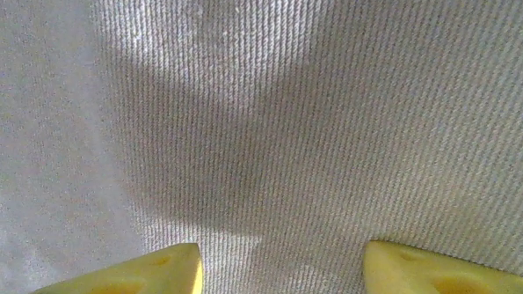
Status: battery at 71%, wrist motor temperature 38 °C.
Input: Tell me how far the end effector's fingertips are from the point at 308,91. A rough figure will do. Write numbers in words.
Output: Two inches.
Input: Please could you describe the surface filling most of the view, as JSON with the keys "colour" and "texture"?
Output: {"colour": "greyish beige", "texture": "finely ribbed"}
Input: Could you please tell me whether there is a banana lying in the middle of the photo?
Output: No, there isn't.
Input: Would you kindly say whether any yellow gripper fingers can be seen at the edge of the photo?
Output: Yes, they can.
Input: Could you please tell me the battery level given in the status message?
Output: The battery level is 71%.
